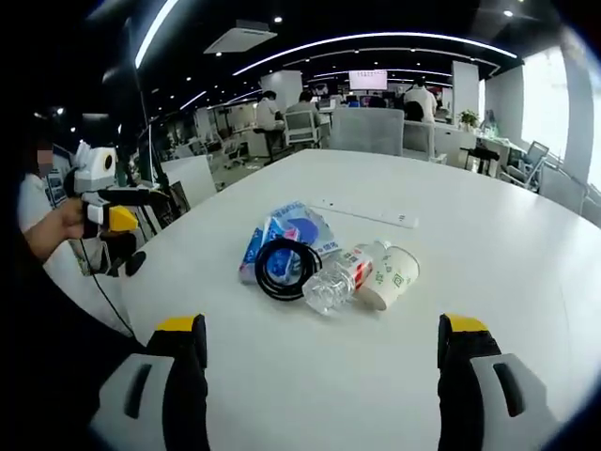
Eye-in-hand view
Prompt: Looking at this photo, what's the depth of the point at (x=484, y=290)?
Response: approximately 26.3 cm

Prompt: Compute the depth of the point at (x=155, y=282) in camera coordinates.
Response: approximately 36.0 cm

Prompt: Is the point at (x=346, y=249) further away from the camera than the point at (x=290, y=173)? Write 1 for yes and 0 for no.
Response: 0

Prompt: Is the gap between the camera and the point at (x=238, y=157) smaller than 310 cm? Write 1 for yes and 0 for no.
Response: 0

Prompt: How big is the depth gap between the point at (x=157, y=214) and the point at (x=482, y=242)?
Response: approximately 110.3 cm

Prompt: How far are the point at (x=290, y=173) and the point at (x=238, y=157) from each other?
Response: approximately 396.4 cm

Prompt: distance the point at (x=155, y=282) and the point at (x=346, y=249)
Response: approximately 48.1 cm

